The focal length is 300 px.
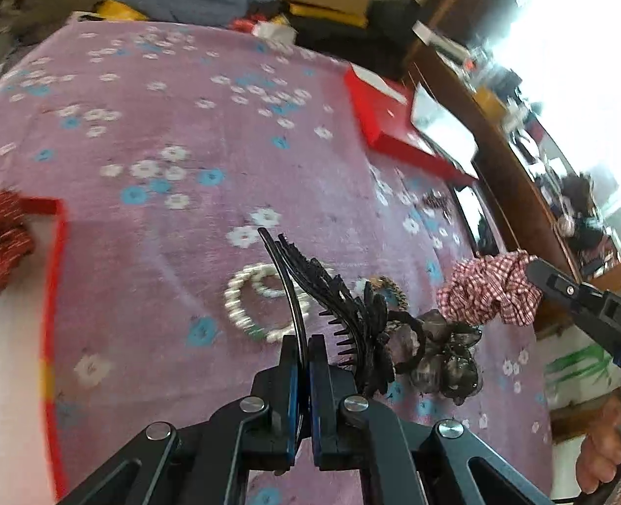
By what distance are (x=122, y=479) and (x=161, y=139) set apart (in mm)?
318

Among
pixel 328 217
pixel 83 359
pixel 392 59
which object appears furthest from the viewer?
pixel 392 59

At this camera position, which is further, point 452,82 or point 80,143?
point 452,82

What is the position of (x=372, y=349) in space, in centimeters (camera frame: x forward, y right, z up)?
(11.6, 2.5, -3.9)

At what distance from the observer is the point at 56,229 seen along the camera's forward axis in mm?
167

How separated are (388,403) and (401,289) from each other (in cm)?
12.4

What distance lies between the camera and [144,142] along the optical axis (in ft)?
0.889

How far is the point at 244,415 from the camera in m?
0.070

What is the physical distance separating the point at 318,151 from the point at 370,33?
41.63 inches

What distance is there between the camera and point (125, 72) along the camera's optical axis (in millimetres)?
311

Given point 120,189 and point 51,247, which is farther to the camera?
point 120,189

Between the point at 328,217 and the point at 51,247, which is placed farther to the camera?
the point at 328,217

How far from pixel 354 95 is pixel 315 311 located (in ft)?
1.342

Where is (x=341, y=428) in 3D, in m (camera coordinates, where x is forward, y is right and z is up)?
(0.069, 0.008, -0.046)

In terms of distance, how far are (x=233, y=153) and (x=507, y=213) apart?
2.076ft

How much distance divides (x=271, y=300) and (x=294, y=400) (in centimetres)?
17.0

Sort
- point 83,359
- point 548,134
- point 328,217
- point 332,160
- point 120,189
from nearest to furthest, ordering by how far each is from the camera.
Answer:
point 83,359, point 120,189, point 328,217, point 332,160, point 548,134

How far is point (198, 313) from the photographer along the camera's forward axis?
0.709 ft

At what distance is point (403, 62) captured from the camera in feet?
3.762

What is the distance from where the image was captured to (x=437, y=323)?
269 mm

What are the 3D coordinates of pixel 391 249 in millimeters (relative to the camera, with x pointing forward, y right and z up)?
(338, 93, 4)

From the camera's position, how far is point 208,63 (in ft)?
1.274

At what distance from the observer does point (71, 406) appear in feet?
0.453
